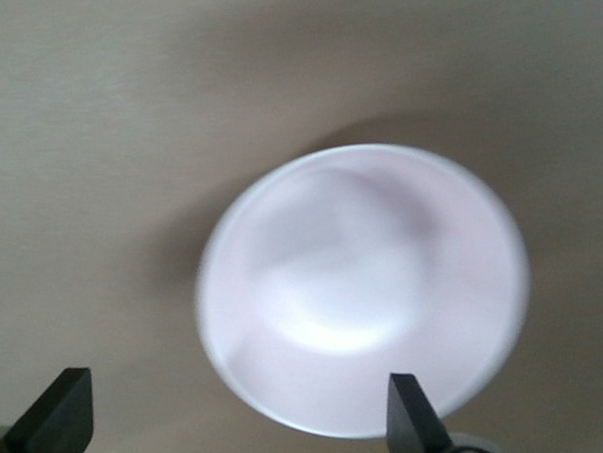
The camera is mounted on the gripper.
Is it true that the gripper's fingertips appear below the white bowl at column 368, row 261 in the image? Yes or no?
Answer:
Yes
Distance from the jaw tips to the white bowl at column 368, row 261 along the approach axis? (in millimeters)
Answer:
63 mm
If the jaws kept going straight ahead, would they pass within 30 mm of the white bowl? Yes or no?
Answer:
No
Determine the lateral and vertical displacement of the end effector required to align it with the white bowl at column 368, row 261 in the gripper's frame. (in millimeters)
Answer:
Right by 51 mm; up by 34 mm
